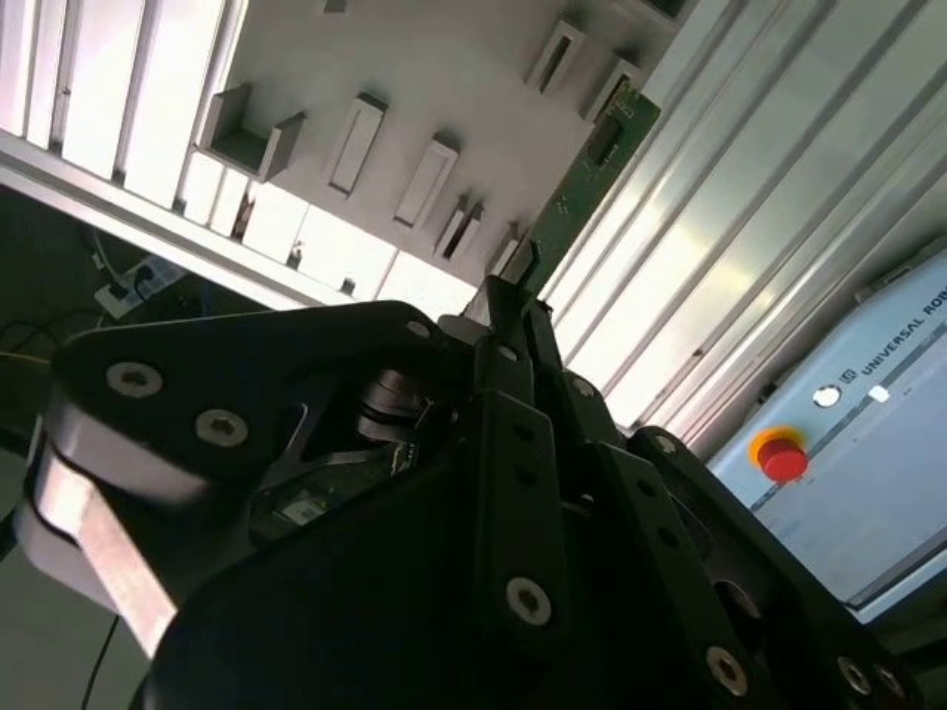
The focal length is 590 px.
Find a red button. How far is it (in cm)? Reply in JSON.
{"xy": [784, 462], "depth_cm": 38.3}
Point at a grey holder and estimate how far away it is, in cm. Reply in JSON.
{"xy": [258, 156], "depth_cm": 33.0}
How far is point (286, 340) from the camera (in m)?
0.092
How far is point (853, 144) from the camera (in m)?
0.335
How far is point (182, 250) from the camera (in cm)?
39.3
